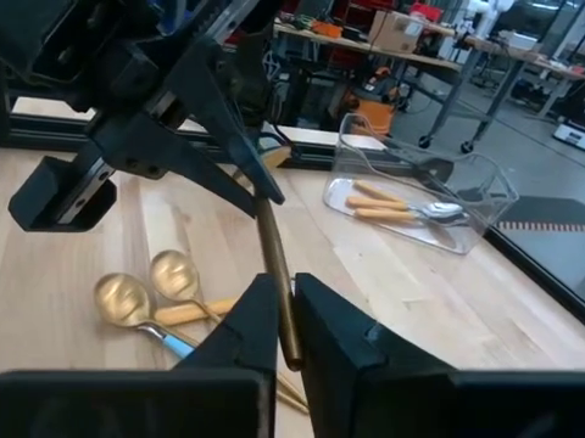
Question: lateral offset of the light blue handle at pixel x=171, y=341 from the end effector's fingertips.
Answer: I'd say 75 mm to the left.

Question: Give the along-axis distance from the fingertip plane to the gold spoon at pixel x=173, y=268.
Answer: 235 mm or so.

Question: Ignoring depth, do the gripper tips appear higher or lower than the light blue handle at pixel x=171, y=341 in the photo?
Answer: In the photo, the gripper tips appear higher than the light blue handle at pixel x=171, y=341.

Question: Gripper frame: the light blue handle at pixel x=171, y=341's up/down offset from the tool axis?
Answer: Should be 155 mm down.

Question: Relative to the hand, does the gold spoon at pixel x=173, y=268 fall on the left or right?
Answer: For the gold spoon at pixel x=173, y=268, it's left.

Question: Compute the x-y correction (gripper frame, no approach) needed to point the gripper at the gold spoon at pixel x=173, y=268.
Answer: Move the gripper 80 mm to the left and 116 mm down.

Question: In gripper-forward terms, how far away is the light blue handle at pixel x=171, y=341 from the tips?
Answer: The light blue handle at pixel x=171, y=341: 178 mm.

